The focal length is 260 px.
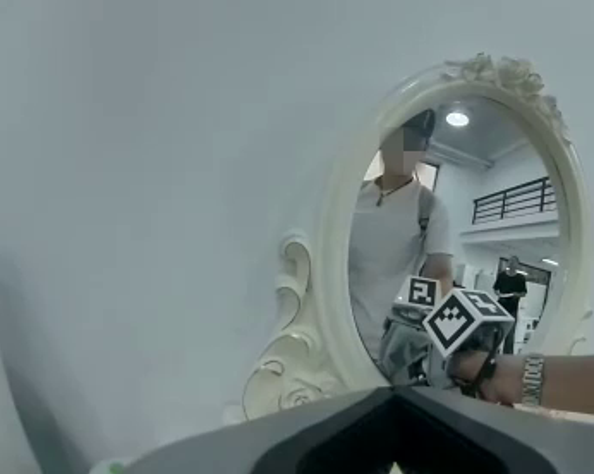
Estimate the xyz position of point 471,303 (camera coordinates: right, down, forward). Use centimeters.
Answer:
(19.3, 7.5, 24.1)

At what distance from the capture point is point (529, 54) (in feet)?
1.142

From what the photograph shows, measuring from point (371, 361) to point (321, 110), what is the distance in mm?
393

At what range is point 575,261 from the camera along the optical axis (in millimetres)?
310

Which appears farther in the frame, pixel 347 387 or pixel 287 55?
pixel 287 55

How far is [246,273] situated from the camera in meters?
0.397

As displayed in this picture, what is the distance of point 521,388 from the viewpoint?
0.183 meters

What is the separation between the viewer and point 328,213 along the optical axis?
354 mm

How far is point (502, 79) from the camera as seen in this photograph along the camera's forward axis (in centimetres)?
33.2

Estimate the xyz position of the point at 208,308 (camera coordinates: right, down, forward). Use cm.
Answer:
(-13.8, 10.5, 40.1)

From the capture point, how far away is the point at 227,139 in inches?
15.94

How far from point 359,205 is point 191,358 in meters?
0.354

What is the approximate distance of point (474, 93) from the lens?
14.21 inches

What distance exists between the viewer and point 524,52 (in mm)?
349

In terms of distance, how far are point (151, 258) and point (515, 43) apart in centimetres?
79.1

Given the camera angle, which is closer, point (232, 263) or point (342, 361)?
point (342, 361)

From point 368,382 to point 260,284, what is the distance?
216 millimetres

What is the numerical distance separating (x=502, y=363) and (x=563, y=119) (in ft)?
1.627

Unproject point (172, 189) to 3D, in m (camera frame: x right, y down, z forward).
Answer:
(-0.193, -0.073, 0.411)

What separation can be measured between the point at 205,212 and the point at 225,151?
9.4cm

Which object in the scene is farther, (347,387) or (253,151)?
(253,151)
